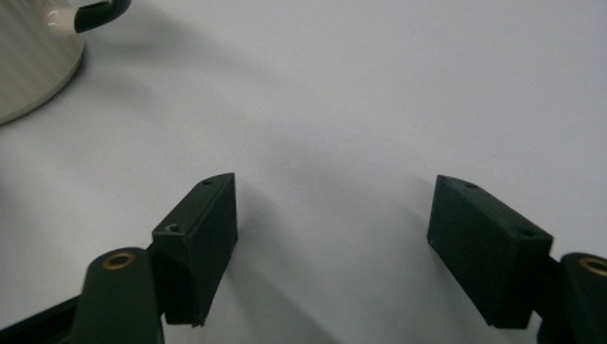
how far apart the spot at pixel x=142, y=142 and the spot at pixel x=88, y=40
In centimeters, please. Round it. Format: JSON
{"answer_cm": 8}
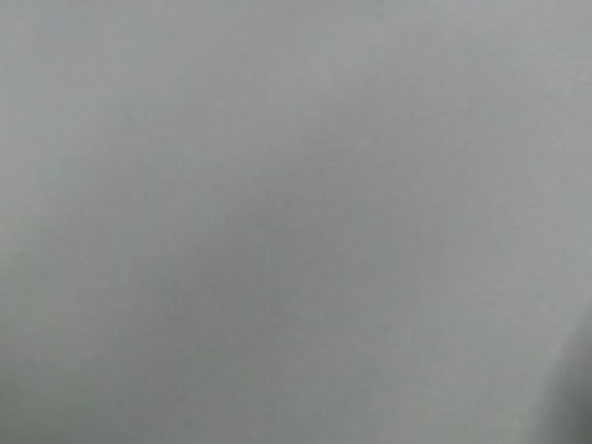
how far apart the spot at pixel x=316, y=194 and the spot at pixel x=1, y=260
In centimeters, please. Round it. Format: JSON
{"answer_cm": 4}
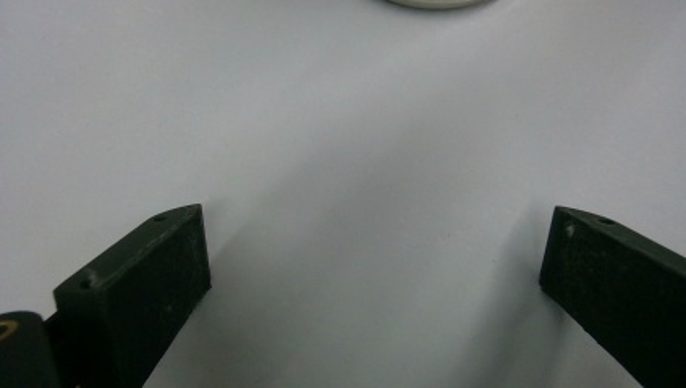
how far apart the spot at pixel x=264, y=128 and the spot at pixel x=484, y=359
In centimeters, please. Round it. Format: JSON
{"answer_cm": 9}
